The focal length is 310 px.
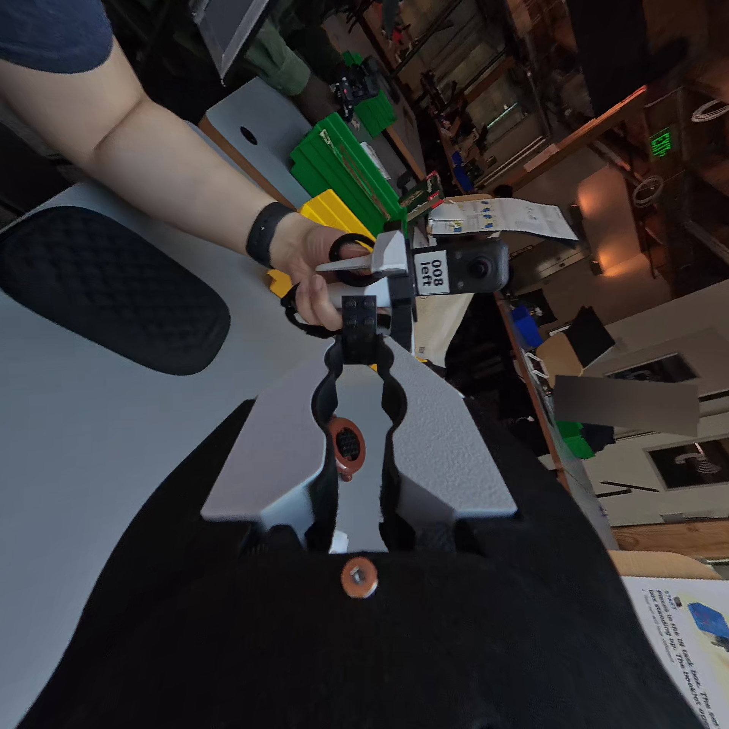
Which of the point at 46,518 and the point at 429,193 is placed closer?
the point at 46,518

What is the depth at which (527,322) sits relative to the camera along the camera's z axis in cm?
232.7

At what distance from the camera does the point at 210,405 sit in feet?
1.08

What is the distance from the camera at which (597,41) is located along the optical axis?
348.3cm

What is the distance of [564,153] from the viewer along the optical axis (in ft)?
14.23

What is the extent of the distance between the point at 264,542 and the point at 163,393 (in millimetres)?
294

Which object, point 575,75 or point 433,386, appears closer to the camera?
point 433,386

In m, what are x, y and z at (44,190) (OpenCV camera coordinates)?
(-0.382, -0.208, 0.365)

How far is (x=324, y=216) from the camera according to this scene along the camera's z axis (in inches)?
22.28

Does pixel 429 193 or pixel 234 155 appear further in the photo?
pixel 429 193

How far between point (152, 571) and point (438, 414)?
0.07m

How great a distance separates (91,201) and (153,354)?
0.18 metres

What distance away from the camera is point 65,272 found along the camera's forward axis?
262mm

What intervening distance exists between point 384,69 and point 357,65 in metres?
1.24

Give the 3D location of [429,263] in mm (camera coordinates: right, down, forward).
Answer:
(60, -94, 284)

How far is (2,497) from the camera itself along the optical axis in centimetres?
20.1

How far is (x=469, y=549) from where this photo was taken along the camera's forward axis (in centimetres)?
6.1

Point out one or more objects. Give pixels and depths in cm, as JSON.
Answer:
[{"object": "small black studded brick", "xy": [358, 325], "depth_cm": 14.0}]
